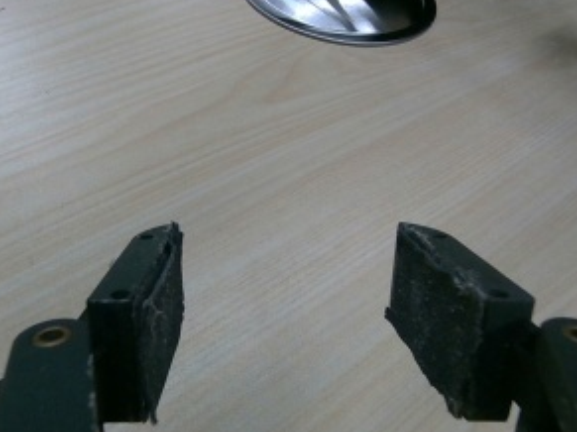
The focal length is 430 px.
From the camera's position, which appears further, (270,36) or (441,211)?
(270,36)

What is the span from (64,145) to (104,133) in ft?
0.062

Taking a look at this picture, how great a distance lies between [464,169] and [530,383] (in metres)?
0.180

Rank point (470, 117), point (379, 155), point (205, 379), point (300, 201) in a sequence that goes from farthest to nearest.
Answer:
point (470, 117) → point (379, 155) → point (300, 201) → point (205, 379)

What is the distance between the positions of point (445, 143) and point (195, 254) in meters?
0.150

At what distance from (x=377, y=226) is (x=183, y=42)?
16.1 cm

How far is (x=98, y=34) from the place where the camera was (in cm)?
24.6

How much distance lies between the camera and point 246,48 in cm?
26.1

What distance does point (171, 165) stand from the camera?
195mm

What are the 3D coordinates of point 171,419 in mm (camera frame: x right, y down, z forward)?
(-37, 64, 132)

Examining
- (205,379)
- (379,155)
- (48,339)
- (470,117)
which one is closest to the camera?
(48,339)

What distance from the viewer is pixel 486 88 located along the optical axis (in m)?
0.279

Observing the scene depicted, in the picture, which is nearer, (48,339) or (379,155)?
(48,339)

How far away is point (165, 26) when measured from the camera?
0.262 m

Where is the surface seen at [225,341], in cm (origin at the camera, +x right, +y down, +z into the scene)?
(-2.3, 4.5, 15.0)

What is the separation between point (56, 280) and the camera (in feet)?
0.497

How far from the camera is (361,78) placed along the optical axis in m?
0.263

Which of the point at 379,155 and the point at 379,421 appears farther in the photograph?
the point at 379,155

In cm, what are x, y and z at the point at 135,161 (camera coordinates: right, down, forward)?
(-7.0, -2.5, 19.2)

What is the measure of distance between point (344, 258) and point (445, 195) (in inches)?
2.69

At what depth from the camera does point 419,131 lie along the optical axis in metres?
0.241

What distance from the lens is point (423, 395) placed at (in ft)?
0.500

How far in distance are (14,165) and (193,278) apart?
0.097 metres
